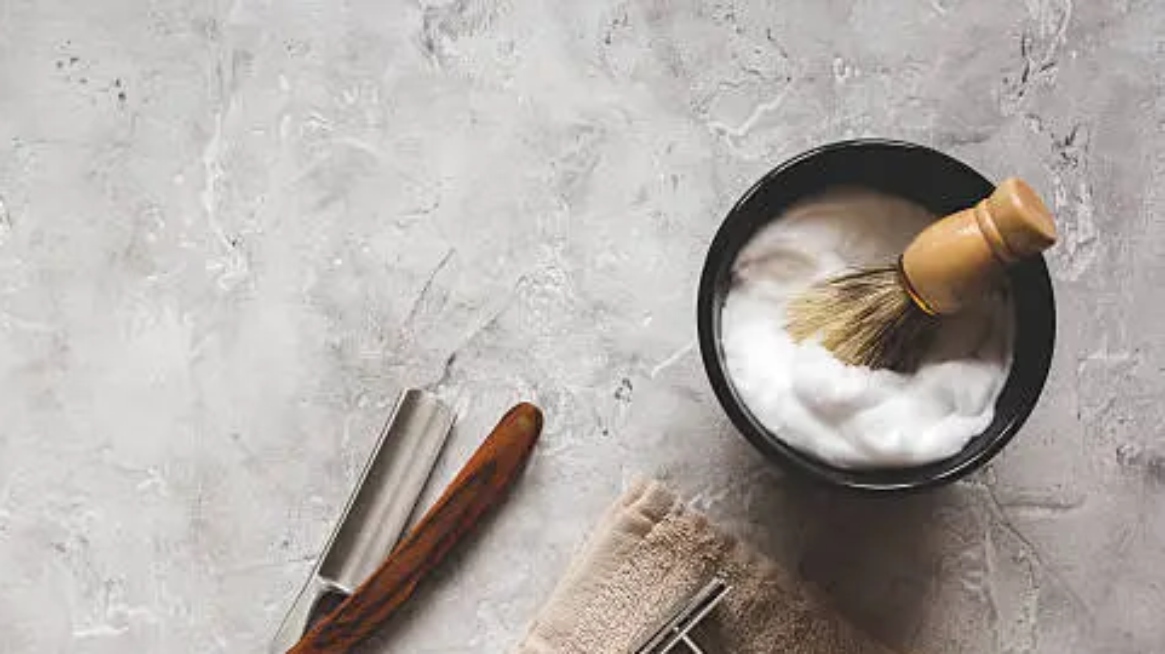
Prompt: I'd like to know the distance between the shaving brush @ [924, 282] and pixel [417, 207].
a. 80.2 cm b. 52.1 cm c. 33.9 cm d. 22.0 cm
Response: d

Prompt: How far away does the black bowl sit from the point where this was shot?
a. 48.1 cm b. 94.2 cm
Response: b

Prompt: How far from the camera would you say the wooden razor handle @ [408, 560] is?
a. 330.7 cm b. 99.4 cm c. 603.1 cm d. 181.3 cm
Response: b

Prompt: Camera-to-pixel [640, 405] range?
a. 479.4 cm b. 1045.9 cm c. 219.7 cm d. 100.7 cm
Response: d

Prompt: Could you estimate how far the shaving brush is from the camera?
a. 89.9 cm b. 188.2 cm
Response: a

